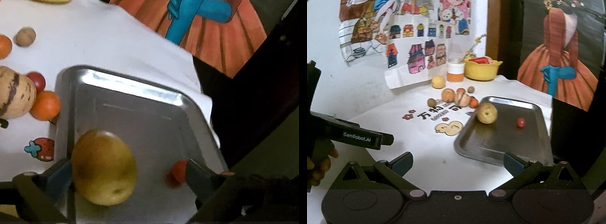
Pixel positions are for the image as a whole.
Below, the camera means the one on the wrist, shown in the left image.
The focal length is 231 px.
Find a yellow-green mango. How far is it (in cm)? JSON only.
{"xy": [104, 168], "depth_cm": 15.6}
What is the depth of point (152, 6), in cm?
78.0
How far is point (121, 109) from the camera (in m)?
0.29
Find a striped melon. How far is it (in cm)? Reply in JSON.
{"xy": [9, 95], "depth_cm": 17.1}
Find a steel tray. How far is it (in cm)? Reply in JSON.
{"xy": [123, 90], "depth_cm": 31.5}
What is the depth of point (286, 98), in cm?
74.1
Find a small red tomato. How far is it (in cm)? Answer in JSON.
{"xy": [177, 172], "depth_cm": 23.4}
